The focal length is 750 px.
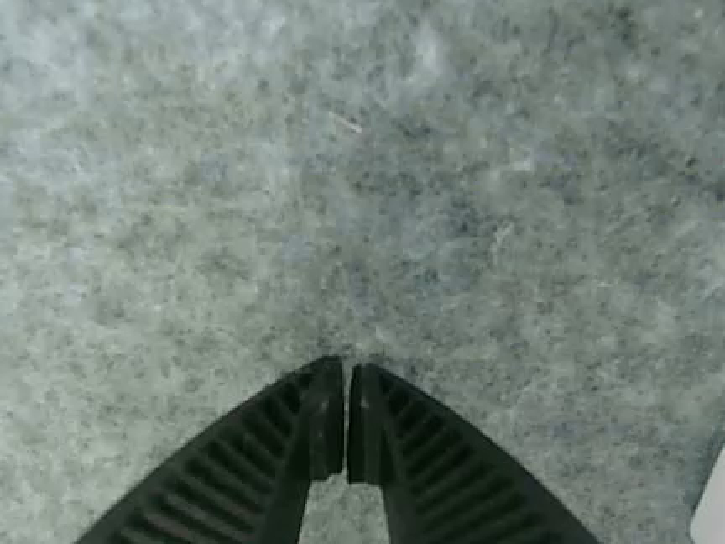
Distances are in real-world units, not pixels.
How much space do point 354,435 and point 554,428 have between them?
3.7cm

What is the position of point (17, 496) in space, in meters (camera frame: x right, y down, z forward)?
(-0.059, 0.038, 0.133)

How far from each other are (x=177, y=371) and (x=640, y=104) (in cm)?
8.5

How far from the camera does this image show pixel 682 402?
12.9cm

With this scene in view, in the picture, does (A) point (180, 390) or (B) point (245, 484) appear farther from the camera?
(A) point (180, 390)

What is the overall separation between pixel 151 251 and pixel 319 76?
38 mm

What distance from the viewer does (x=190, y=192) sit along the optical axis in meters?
0.118

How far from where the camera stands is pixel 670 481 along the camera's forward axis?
133 millimetres

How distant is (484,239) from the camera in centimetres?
12.0

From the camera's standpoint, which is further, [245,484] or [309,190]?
[309,190]

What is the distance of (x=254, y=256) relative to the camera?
0.396ft

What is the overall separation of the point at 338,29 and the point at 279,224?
0.031 metres

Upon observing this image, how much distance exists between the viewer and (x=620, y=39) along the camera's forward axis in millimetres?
111

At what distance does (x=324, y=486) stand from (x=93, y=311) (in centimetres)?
4.9

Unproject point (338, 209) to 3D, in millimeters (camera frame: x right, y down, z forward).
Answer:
(-4, -10, 118)

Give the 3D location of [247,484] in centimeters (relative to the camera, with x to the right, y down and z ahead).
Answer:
(-1.5, 2.7, 9.8)

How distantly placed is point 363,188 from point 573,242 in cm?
3.5

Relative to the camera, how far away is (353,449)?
4.66 inches

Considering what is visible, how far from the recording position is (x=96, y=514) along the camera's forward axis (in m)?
0.134

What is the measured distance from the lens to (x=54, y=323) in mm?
124
